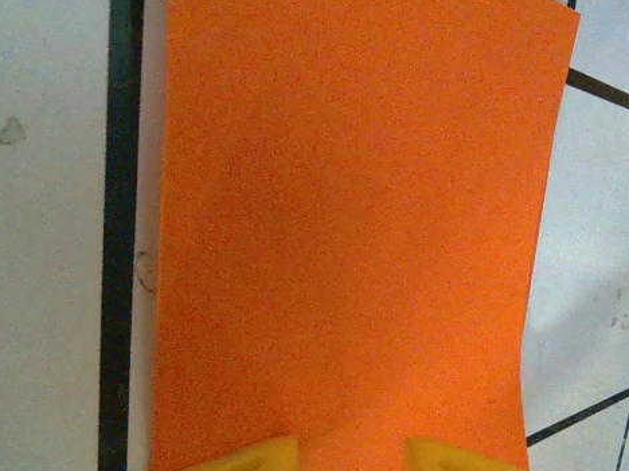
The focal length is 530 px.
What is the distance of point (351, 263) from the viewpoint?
93mm

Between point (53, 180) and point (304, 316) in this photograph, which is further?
point (304, 316)

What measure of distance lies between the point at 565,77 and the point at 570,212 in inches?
1.41

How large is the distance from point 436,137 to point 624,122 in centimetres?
8.4

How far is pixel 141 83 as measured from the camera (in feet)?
0.219

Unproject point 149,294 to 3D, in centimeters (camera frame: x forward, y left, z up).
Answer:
(7.2, 2.2, -0.8)

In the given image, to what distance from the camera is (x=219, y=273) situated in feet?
0.253

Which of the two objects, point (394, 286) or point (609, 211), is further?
point (609, 211)

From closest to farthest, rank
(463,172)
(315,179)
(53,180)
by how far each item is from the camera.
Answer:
(53,180) < (315,179) < (463,172)

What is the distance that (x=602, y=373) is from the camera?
0.573ft

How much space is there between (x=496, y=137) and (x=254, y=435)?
0.077m

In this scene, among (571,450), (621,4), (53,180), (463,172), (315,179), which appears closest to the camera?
(53,180)

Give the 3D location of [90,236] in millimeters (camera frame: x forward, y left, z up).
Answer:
(66, 27, 0)

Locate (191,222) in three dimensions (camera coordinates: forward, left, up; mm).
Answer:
(73, 17, 2)

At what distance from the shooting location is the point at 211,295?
77 millimetres

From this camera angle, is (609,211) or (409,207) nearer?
(409,207)

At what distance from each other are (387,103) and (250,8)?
0.029 m

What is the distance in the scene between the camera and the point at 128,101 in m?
0.066

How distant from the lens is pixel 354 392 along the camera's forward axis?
3.87 inches

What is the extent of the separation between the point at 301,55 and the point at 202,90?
0.017 m

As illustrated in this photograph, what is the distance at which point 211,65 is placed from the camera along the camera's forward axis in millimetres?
72

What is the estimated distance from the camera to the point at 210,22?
71mm

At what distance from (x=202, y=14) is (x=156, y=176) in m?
0.021
